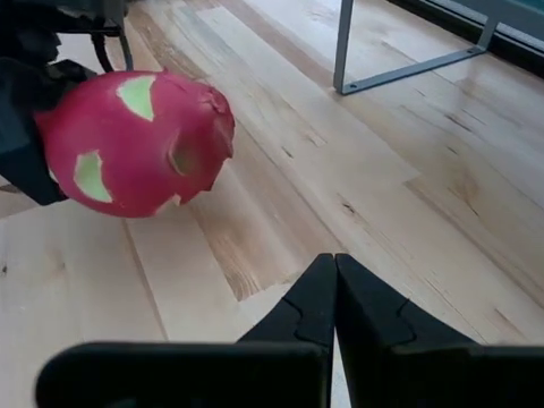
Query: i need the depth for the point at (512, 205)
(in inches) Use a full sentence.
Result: The point at (512, 205) is at a depth of 10.4 inches.
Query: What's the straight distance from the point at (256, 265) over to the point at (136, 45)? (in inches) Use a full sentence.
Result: The distance separating the point at (256, 265) and the point at (136, 45) is roughly 14.5 inches.
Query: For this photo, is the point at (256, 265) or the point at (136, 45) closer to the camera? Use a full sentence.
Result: From the camera's viewpoint, the closer of the point at (256, 265) and the point at (136, 45) is the point at (256, 265).
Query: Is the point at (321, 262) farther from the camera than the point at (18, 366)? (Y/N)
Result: N
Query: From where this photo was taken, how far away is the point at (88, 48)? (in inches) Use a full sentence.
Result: The point at (88, 48) sits 18.5 inches from the camera.
